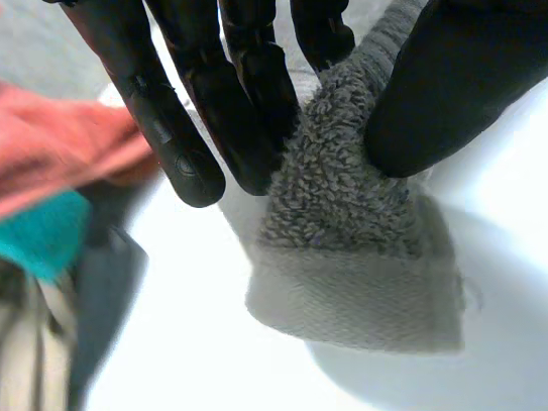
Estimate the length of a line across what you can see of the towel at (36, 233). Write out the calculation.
Real size ~ 4.6 cm
Endpoints: (26, 210), (57, 277)
Size in pixels = sqrt((57 - 26)**2 + (277 - 210)**2) = 74 px
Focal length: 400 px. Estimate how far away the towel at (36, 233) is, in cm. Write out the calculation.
Distance from the camera = focal length * real size / size in pixels = 400 * 4.6 / 74 = 24.9 cm
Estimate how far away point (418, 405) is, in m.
0.144
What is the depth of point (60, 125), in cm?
28.6
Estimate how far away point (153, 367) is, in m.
0.227
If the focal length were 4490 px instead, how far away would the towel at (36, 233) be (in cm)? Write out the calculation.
Distance from the camera = focal length * real size / size in pixels = 4490 * 4.6 / 74 = 279.1 cm
